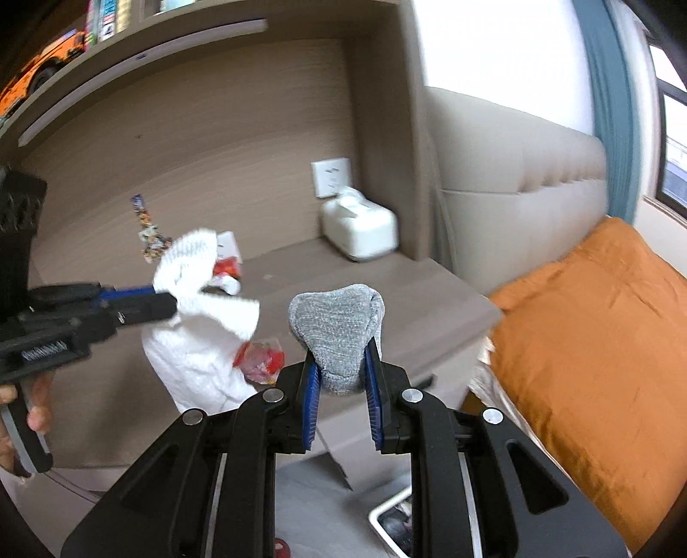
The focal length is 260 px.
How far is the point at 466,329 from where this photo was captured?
13.75 inches

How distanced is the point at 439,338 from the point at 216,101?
0.591m

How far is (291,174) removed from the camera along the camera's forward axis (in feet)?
1.776

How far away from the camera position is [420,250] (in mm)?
496

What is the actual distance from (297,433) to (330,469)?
1.046 m

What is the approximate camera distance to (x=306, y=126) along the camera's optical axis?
0.495m

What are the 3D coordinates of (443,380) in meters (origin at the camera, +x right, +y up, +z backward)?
(0.176, -0.170, -0.411)

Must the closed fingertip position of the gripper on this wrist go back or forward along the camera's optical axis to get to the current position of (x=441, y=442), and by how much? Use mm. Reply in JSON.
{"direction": "back", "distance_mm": 73}

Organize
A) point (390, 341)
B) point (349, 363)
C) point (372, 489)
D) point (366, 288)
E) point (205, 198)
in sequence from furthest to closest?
point (372, 489) > point (205, 198) > point (390, 341) > point (366, 288) > point (349, 363)

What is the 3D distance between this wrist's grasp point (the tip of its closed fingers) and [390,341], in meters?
0.238

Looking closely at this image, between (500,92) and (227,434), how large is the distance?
1.073 m

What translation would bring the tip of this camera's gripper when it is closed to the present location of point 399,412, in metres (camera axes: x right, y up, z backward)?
(0.017, -0.004, 0.055)

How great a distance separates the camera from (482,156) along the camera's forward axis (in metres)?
0.532

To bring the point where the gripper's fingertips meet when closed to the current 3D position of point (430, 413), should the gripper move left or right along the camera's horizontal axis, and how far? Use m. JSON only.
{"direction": "right", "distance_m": 0.025}

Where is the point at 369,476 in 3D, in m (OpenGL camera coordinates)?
(0.080, -0.566, -0.617)

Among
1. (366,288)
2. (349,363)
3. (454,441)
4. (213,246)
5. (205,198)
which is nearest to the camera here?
(454,441)

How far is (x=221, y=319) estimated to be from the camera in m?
0.141

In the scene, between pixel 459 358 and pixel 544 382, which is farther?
pixel 544 382

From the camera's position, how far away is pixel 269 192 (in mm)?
544

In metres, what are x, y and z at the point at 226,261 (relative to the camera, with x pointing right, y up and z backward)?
(-0.243, 0.046, -0.515)

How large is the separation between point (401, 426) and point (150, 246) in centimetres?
62.2

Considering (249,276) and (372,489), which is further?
(372,489)

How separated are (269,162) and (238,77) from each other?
0.686 feet

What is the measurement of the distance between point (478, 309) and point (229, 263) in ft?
1.561

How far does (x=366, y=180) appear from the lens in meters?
0.575

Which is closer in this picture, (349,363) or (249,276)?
(349,363)

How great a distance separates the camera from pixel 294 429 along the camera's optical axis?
67mm
